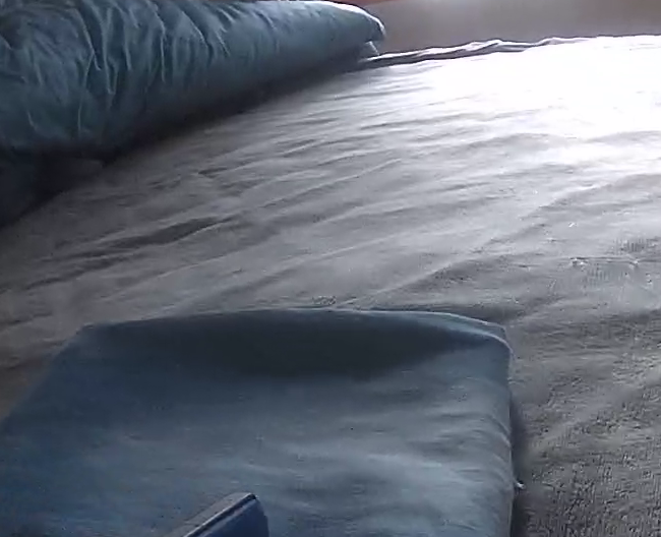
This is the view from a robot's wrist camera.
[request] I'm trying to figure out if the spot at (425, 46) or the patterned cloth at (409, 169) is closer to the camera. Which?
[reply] Can't see any patterned cloth
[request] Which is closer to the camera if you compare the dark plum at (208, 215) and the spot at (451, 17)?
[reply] Not found
